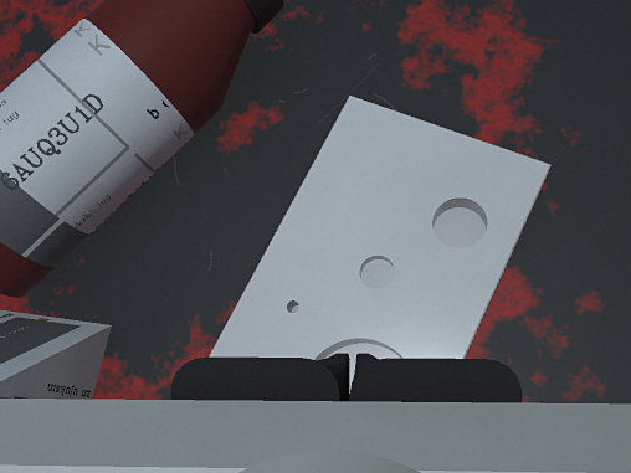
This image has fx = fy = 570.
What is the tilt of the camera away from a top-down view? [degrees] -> 24
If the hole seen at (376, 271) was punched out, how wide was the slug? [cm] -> 1.2
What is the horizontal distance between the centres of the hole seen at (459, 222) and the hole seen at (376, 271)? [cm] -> 3.2
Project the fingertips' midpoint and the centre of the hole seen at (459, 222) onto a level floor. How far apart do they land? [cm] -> 6.4
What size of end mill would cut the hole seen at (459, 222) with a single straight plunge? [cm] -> 1.8
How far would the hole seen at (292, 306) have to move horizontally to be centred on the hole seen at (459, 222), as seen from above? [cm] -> 6.2
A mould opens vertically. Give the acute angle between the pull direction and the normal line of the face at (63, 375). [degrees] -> 90
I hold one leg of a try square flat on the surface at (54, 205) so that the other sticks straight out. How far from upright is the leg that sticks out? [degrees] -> 66
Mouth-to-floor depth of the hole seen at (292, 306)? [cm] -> 0.6
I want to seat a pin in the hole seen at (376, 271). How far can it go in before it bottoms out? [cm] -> 0.4
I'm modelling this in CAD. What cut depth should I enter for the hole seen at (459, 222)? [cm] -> 0.8
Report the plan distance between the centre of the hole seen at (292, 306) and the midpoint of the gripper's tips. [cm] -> 3.8
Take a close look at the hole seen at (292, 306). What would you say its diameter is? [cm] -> 0.4
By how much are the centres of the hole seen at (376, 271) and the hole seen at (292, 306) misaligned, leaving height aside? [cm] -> 3.0
